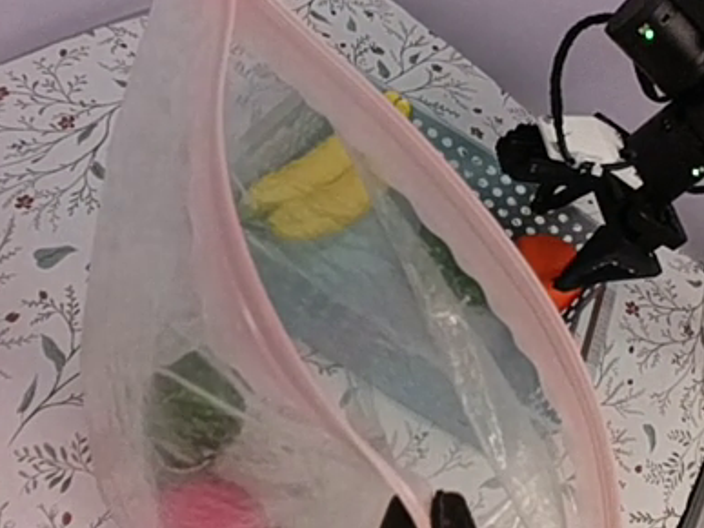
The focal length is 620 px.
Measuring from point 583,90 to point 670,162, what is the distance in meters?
0.372

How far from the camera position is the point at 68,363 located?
1.253ft

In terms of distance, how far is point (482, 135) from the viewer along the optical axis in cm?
65.0

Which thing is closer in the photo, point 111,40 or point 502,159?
point 502,159

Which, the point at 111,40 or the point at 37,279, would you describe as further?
the point at 111,40

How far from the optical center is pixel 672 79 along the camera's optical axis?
0.335 metres

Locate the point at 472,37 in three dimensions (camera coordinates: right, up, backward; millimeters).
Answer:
(155, 297, -766)

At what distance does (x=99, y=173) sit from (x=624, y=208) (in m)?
0.396

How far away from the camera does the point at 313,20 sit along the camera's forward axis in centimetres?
67.3

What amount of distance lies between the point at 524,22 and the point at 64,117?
0.543 metres

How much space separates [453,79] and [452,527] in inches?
26.28

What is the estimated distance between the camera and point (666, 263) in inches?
24.84

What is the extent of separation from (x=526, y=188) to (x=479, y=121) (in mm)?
166

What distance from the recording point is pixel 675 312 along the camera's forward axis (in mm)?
589

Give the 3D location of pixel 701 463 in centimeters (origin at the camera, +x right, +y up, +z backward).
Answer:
(31.3, -19.1, -48.8)

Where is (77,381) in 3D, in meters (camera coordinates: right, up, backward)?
(-0.180, -0.079, -0.377)

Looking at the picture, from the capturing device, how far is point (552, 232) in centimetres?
51.8

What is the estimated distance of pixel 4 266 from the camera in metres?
0.400

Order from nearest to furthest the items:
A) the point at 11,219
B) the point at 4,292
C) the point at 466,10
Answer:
the point at 4,292 < the point at 11,219 < the point at 466,10

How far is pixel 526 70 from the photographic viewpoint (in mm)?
741

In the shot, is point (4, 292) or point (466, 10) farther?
point (466, 10)

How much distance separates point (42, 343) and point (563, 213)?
425 millimetres

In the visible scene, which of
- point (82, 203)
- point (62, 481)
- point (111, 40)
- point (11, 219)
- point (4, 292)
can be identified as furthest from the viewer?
point (111, 40)
